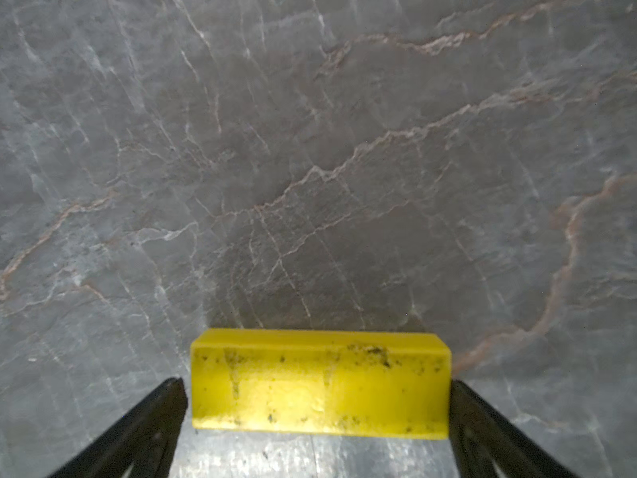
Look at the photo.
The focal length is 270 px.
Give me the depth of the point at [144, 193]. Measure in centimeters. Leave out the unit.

10.7

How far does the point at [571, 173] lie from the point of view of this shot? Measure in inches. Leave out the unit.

3.9

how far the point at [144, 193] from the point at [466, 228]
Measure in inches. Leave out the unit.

5.0

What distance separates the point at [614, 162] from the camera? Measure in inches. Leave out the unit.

3.9

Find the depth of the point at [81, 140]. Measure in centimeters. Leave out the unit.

10.7

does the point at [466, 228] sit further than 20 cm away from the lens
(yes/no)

no

